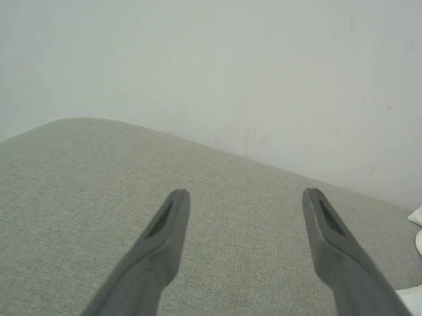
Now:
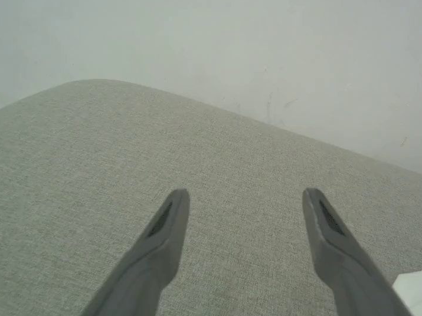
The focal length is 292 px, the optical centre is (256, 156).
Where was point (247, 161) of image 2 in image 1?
[222, 196]
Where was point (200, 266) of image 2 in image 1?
[175, 296]
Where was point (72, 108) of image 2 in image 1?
[58, 149]
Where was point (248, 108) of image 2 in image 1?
[227, 142]
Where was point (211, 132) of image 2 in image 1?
[189, 169]
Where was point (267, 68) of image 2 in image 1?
[244, 106]
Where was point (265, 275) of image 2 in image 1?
[234, 302]
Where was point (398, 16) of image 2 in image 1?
[359, 60]
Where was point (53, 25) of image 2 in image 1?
[40, 65]
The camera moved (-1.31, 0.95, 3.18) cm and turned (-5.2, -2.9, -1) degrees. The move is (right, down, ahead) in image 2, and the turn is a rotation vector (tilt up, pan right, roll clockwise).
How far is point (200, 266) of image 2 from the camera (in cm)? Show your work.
Match in image 1: (175, 296)
Lens distortion: small
With the camera's turn undone = (175, 296) rotated by (5.2, 2.9, 1) degrees = (191, 262)
Parallax in x = 191 - 200 = -9 px, too small to triangulate
Estimated depth ≈ 19.0 cm
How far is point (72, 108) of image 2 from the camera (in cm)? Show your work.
Match in image 1: (58, 149)
Lens distortion: small
With the camera's turn undone = (58, 149) rotated by (5.2, 2.9, 1) degrees = (78, 120)
Parallax in y = 120 - 108 = 12 px
Pixels from centre = 120 - 156 = -36 px
Depth = (focal length × move down - pixels from centre × move ahead) / parallax = (292 × 0.95 - (-36) × 3.18) / 12 = (277.4 - (-114.48)) / 12 = 391.88 / 12 = 32.7 cm
